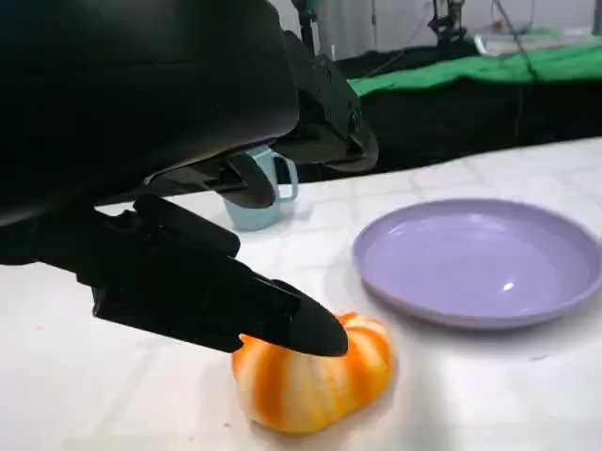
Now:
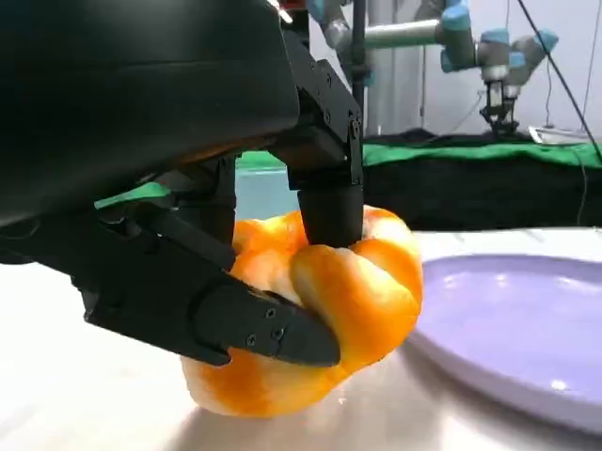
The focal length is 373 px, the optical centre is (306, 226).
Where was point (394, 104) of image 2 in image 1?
[344, 18]
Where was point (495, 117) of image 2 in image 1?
[443, 28]
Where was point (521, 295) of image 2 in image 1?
[450, 234]
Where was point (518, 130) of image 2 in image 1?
[465, 38]
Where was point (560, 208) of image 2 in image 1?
[500, 123]
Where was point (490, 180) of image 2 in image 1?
[438, 106]
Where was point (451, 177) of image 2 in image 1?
[403, 108]
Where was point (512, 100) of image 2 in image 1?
[458, 5]
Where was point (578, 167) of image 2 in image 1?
[513, 85]
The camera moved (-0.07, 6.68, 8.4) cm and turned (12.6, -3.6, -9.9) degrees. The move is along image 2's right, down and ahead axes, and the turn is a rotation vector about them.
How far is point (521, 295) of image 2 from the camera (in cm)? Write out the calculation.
Same point in image 1: (450, 234)
Lens distortion: small
With the camera's turn undone = (450, 234) rotated by (-12.6, 3.6, 9.9) degrees = (473, 348)
Disparity in y = 348 - 295 = 53 px
Pixels from centre = 348 - 226 = 122 px
Depth = (focal length * move down - pixels from centre * move ahead) / disparity = (373 * 6.68 - 122 * 8.4) / 53 = (2491.64 - 1024.8) / 53 = 1466.84 / 53 = 27.7 cm
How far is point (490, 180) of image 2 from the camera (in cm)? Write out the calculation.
Same point in image 1: (438, 106)
Lens distortion: small
With the camera's turn undone = (438, 106) rotated by (-12.6, 3.6, 9.9) degrees = (471, 215)
Disparity in y = 215 - 180 = 35 px
Pixels from centre = 215 - 226 = -11 px
Depth = (focal length * move down - pixels from centre * move ahead) / disparity = (373 * 6.68 - (-11) * 8.4) / 35 = (2491.64 - (-92.4)) / 35 = 2584.04 / 35 = 73.8 cm
